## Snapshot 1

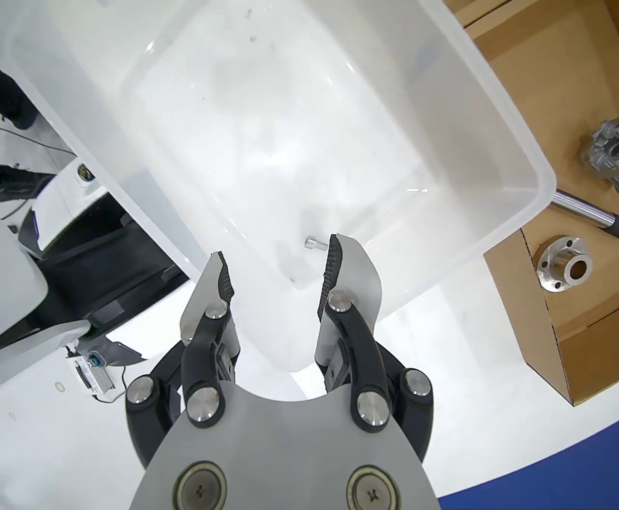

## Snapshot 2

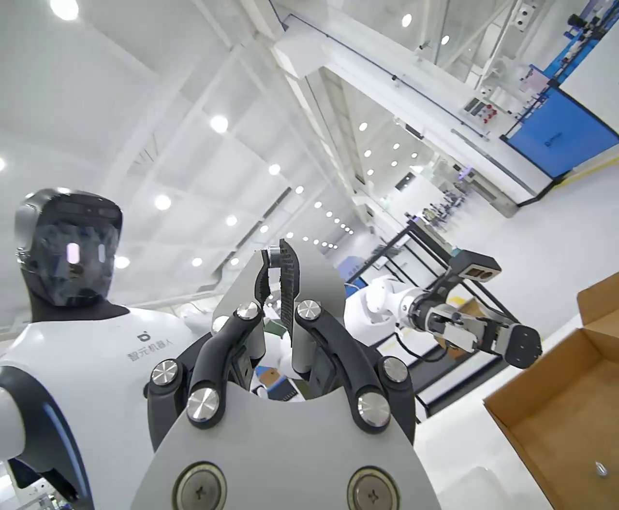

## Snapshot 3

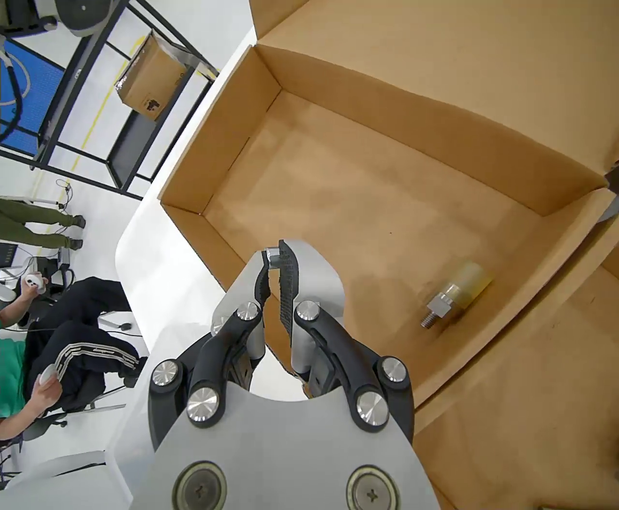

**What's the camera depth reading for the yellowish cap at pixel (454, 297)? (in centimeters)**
15.9 centimetres.

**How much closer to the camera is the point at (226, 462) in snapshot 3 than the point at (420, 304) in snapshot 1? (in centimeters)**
18.7 centimetres.

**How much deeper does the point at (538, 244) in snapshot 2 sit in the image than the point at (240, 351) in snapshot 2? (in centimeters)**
208.8 centimetres.

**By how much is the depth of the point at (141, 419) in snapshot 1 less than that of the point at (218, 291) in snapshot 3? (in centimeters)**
23.3 centimetres.

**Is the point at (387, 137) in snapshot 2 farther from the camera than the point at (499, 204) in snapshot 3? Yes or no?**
Yes.

